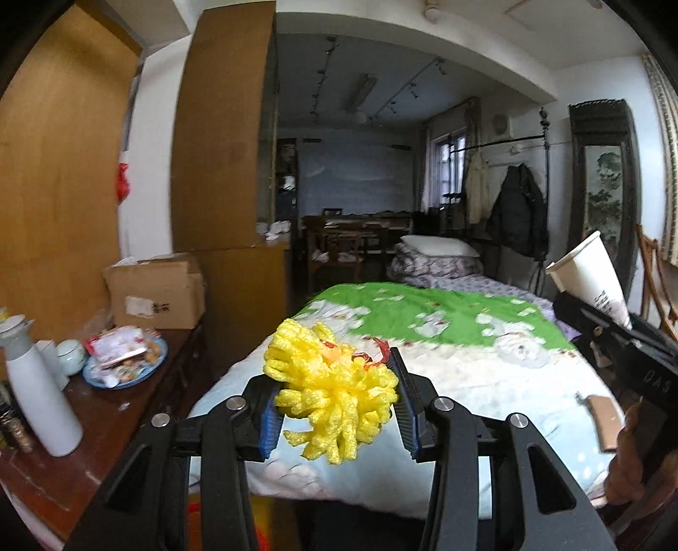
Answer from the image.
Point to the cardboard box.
<157, 293>
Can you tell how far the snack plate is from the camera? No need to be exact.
57 cm
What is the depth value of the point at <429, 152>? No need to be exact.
340 cm
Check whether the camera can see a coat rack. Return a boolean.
true
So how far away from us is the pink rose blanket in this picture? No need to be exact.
I can't see the pink rose blanket here.
